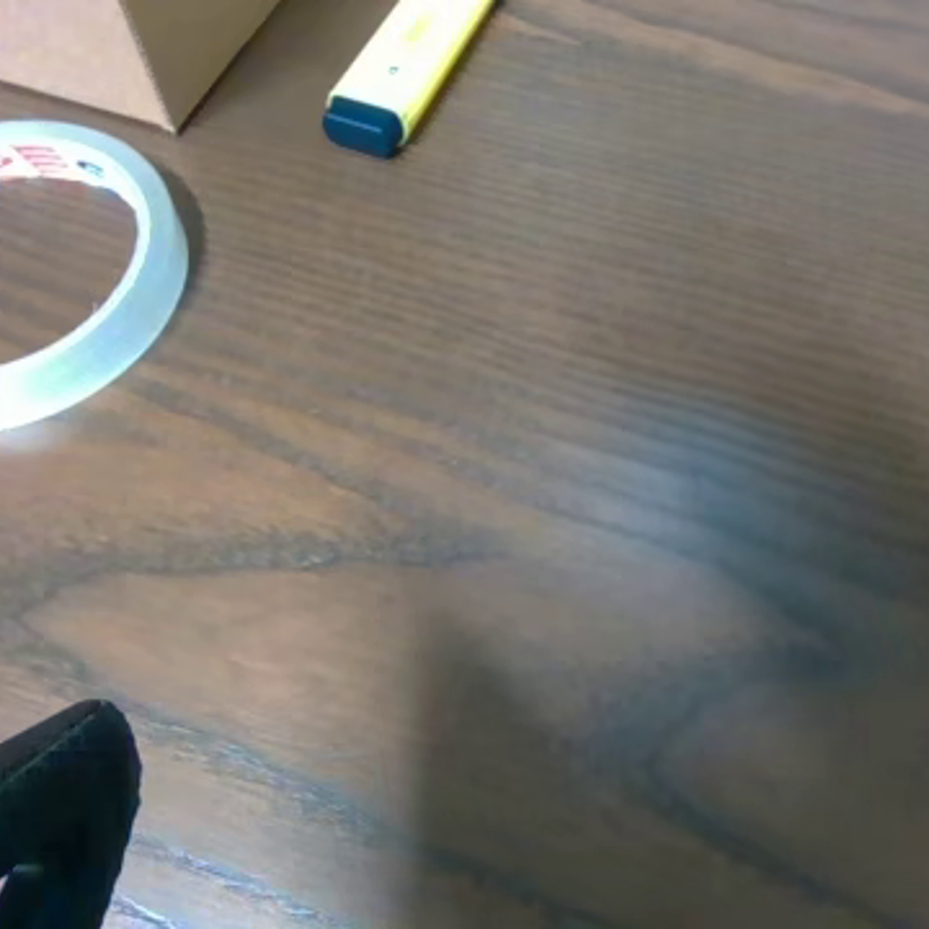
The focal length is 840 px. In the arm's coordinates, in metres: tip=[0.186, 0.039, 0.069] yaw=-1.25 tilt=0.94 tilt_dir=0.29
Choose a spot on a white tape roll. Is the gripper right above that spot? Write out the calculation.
White tape roll: pixel (9, 396)
Where the gripper would land: (513, 836)
Error right in the image ≈ -0.123 m
Error up in the image ≈ 0.093 m
Image right, in the arm's axes = (cos(yaw), sin(yaw)) = (cos(-1.25), sin(-1.25)) = (0.315, -0.949)
Image up, in the arm's axes = (-sin(yaw), cos(yaw)) = (0.949, 0.315)
Move = error right · image right + error up · image up = -0.123 · (0.315, -0.949) + 0.093 · (0.949, 0.315) = (0.050, 0.146) m
Goal = tip + move = (0.186, 0.039) + (0.050, 0.146) = (0.236, 0.185) m
Distance to move = √(0.050² + 0.146²) = 0.154 m
Lined up (within 0.02 m)? 0.154 ≥ 0.02, so no
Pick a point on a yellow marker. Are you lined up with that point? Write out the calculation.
Yellow marker: pixel (388, 89)
Where the gripper would land: (513, 836)
Error right in the image ≈ -0.040 m
Error up in the image ≈ 0.199 m
Image right, in the arm's axes = (cos(yaw), sin(yaw)) = (cos(-1.25), sin(-1.25)) = (0.315, -0.949)
Image up, in the arm's axes = (-sin(yaw), cos(yaw)) = (0.949, 0.315)
Move = error right · image right + error up · image up = -0.040 · (0.315, -0.949) + 0.199 · (0.949, 0.315) = (0.176, 0.101) m
Goal = tip + move = (0.186, 0.039) + (0.176, 0.101) = (0.362, 0.140) m
Distance to move = √(0.176² + 0.101²) = 0.203 m
Lined up (within 0.02 m)? 0.203 ≥ 0.02, so no
